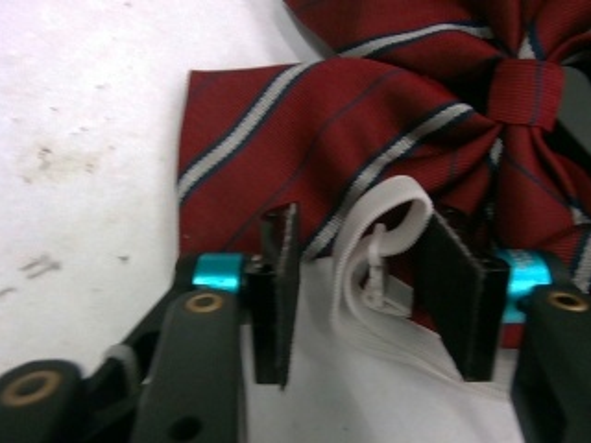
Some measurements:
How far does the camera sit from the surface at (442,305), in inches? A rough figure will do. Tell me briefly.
The surface at (442,305) lies at roughly 3 in from the camera.
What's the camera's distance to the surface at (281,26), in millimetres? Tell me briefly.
The surface at (281,26) has a depth from the camera of 145 mm.
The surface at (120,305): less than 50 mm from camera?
No
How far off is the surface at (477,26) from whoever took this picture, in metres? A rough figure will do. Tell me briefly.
The surface at (477,26) lies at roughly 0.10 m from the camera.
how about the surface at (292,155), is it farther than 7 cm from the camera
Yes
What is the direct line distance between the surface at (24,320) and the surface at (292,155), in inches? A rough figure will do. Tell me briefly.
Between the surface at (24,320) and the surface at (292,155), the distance is 3 in.
